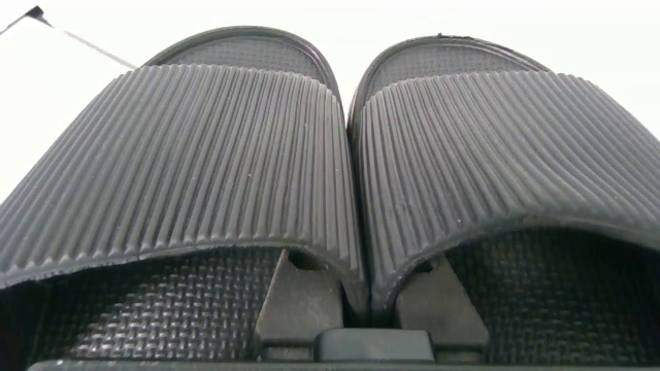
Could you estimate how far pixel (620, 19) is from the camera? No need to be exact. Somewhere near 33 cm.
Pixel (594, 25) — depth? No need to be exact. Looks like 33 cm.
